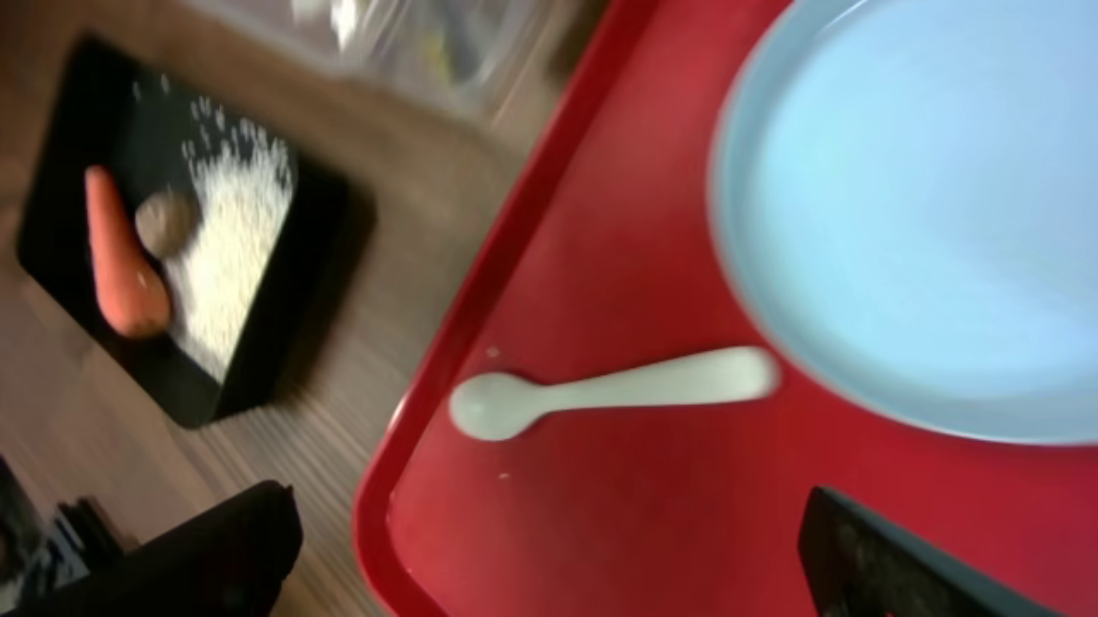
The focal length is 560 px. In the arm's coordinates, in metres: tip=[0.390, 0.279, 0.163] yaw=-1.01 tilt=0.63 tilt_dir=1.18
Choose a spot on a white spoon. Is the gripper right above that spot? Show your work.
White spoon: at (723, 376)
Where the gripper would land: (689, 411)
Gap right in the image ~ 0.015 m
Gap up in the image ~ 0.017 m
Image right, in the arm's axes = (cos(yaw), sin(yaw)) = (cos(-1.01), sin(-1.01)) = (0.532, -0.847)
Image up, in the arm's axes = (-sin(yaw), cos(yaw)) = (0.847, 0.532)
Move = gap right * image right + gap up * image up = 0.015 * (0.532, -0.847) + 0.017 * (0.847, 0.532) = (0.022, -0.004) m
New position = tip + move = (0.390, 0.279) + (0.022, -0.004) = (0.412, 0.275) m
Distance to move = sqrt(0.022**2 + (-0.004)**2) = 0.022 m
Lined up (within 0.02 m)? 0.022 >= 0.02, so no
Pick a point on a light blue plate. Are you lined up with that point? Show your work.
Light blue plate: at (904, 170)
Where the gripper would land: (689, 411)
Gap right in the image ~ 0.083 m
Gap up in the image ~ 0.097 m
Image right, in the arm's axes = (cos(yaw), sin(yaw)) = (cos(-1.01), sin(-1.01)) = (0.532, -0.847)
Image up, in the arm's axes = (-sin(yaw), cos(yaw)) = (0.847, 0.532)
Move = gap right * image right + gap up * image up = 0.083 * (0.532, -0.847) + 0.097 * (0.847, 0.532) = (0.126, -0.019) m
New position = tip + move = (0.390, 0.279) + (0.126, -0.019) = (0.516, 0.260) m
Distance to move = sqrt(0.126**2 + (-0.019)**2) = 0.127 m
Lined up (within 0.02 m)? 0.127 >= 0.02, so no
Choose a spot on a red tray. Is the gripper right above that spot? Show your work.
Red tray: at (623, 513)
Where the gripper would land: (689, 411)
Gap right in the image ~ -0.030 m
Gap up in the image ~ -0.048 m
Image right, in the arm's axes = (cos(yaw), sin(yaw)) = (cos(-1.01), sin(-1.01)) = (0.532, -0.847)
Image up, in the arm's axes = (-sin(yaw), cos(yaw)) = (0.847, 0.532)
Move = gap right * image right + gap up * image up = -0.030 * (0.532, -0.847) + (-0.048) * (0.847, 0.532) = (-0.057, 0.000) m
New position = tip + move = (0.390, 0.279) + (-0.057, 0.000) = (0.333, 0.279) m
Distance to move = sqrt((-0.057)**2 + 0.000**2) = 0.057 m
Lined up (within 0.02 m)? 0.057 >= 0.02, so no
